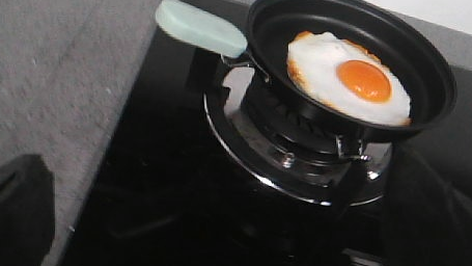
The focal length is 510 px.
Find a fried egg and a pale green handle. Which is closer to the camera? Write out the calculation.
Fried egg: pixel (334, 70), depth ~ 38.0 cm
Pale green handle: pixel (187, 23), depth ~ 29.6 cm
Comparison: 29.6 < 38.0
Answer: pale green handle
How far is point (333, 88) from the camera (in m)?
0.364
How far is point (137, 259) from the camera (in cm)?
30.2
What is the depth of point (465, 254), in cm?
8.0
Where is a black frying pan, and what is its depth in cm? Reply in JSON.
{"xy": [288, 11], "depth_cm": 43.5}
